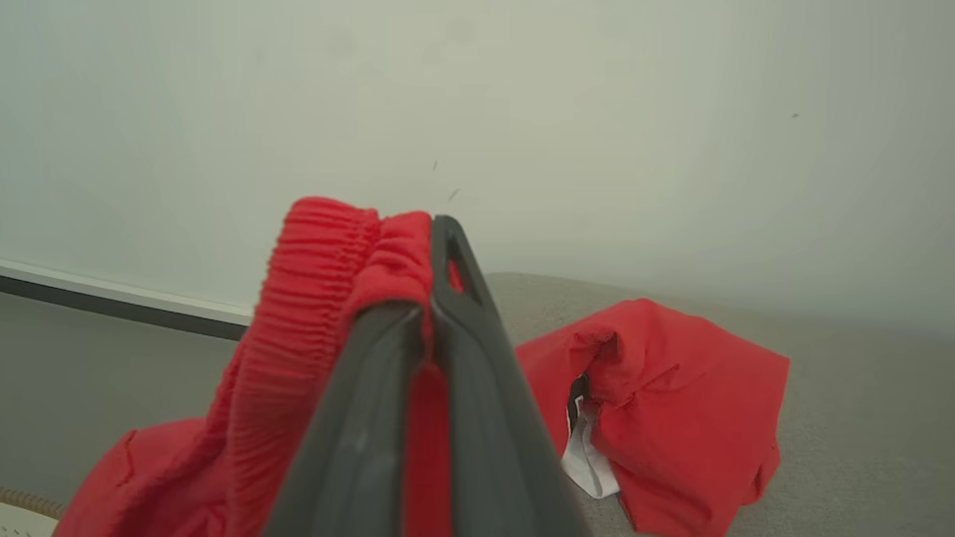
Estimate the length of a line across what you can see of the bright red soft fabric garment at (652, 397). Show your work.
True span ≈ 12.0 cm
Endpoints: (615, 476), (690, 317)
Apparent span = √((690 − 615)² + (476 − 317)²) = 176 px
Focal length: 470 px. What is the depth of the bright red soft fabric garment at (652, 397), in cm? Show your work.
Distance = focal length × true span ÷ apparent span = 470 × 12.0 ÷ 176 = 32.0 cm
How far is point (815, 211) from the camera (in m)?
0.60
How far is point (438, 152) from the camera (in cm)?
61.0
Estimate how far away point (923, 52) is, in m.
0.49
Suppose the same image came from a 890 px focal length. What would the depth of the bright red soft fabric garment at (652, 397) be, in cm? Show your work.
Distance = focal length × true span ÷ apparent span = 890 × 12.0 ÷ 176 = 60.7 cm
